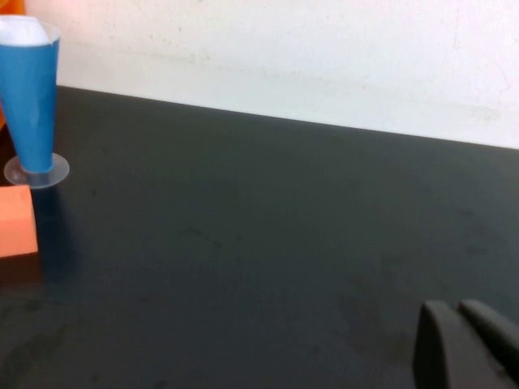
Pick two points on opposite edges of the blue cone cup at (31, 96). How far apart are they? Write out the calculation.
True size: about 14.1 cm
Edge pixels: (27, 17), (37, 187)
Size in pixels = sqrt((37 - 27)^2 + (187 - 17)^2) = 170 px
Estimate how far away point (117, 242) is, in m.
0.401
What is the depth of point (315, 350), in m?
0.359
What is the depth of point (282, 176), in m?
0.512
